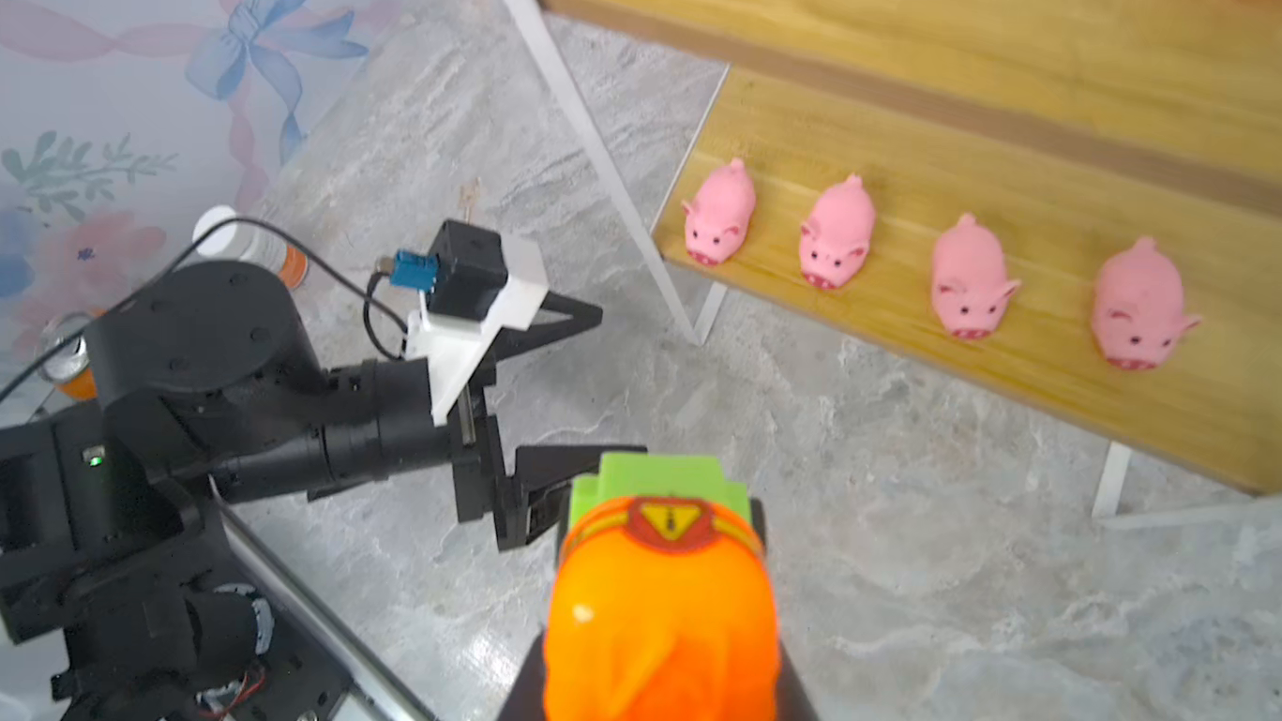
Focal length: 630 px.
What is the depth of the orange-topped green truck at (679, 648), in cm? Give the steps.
Real size ~ 2.6 cm
Endpoints: (545, 644), (779, 652)
Apparent size = sqrt((779 - 545)**2 + (652 - 644)**2) = 234 px
Distance = focal length * real size / apparent size = 630 * 2.6 / 234 = 7.0 cm
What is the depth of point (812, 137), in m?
0.340
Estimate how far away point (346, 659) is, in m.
0.461
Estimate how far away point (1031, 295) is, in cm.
29.2
